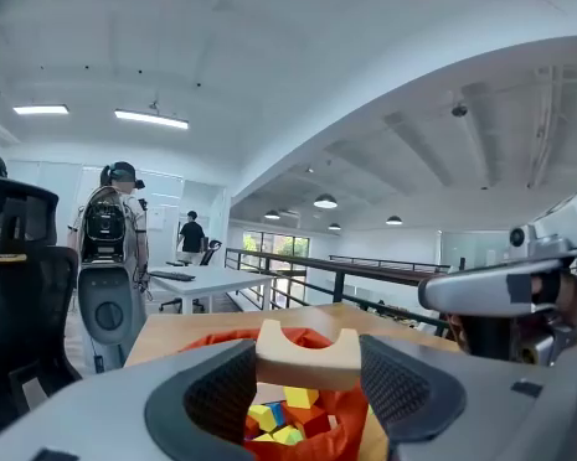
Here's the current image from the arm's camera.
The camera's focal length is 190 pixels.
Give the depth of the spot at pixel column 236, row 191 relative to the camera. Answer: Estimated at 395.2 cm.
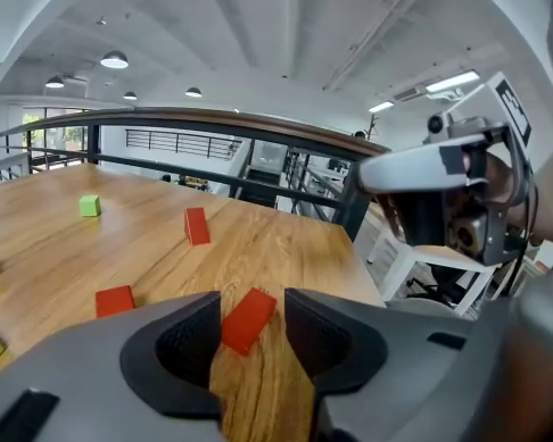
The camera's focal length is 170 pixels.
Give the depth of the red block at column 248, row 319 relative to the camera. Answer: Estimated at 13.6 cm.
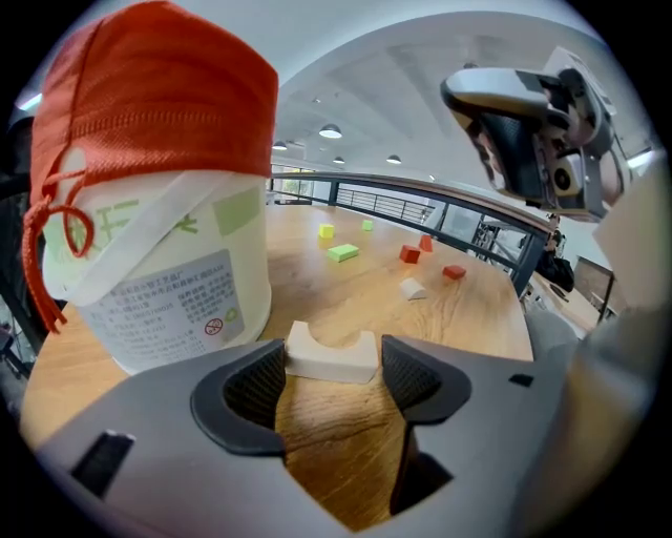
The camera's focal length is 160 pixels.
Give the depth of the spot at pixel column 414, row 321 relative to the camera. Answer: Estimated at 16.6 cm.
